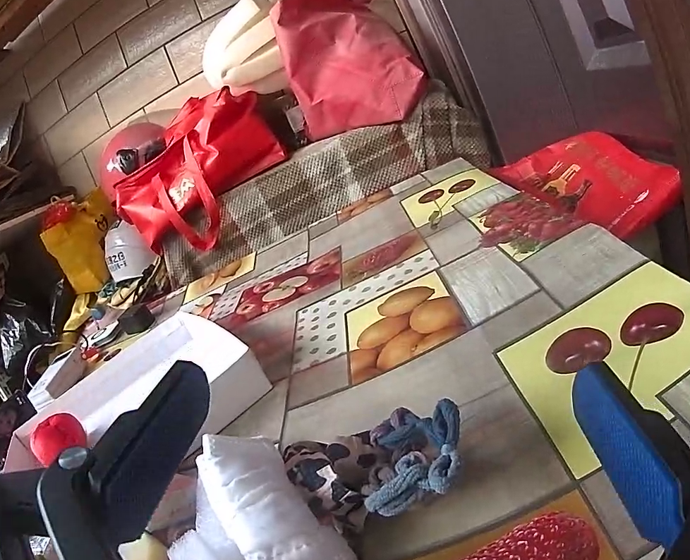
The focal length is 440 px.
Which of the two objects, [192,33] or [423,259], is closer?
[423,259]

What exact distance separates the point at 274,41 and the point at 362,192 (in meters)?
0.383

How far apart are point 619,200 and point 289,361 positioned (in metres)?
0.506

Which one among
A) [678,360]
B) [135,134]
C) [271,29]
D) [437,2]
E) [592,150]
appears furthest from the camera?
[135,134]

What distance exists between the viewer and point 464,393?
0.249 metres

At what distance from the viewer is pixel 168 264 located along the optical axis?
958 millimetres

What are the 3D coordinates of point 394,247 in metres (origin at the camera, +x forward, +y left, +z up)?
(0.508, -0.058, 0.038)

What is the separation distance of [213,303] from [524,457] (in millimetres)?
567

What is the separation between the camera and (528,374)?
23.2 centimetres

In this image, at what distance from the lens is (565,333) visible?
0.242 meters

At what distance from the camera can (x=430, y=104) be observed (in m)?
0.746

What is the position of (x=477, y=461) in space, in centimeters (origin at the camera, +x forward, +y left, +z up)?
(19.8, -6.4, -9.2)

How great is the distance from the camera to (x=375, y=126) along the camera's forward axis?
778mm

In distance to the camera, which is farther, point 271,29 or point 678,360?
point 271,29

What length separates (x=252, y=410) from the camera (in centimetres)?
34.7

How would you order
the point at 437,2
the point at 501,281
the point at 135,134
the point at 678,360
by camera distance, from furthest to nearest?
the point at 135,134 > the point at 437,2 > the point at 501,281 > the point at 678,360

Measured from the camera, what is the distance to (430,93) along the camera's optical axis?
74.5cm

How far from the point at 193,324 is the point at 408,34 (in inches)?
32.07

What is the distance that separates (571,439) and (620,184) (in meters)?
0.537

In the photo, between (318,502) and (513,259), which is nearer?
(318,502)

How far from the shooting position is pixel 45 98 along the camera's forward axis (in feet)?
3.656

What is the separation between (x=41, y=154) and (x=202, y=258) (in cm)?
84.0

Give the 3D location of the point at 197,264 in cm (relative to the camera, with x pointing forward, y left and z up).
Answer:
(95.3, 33.5, 2.9)
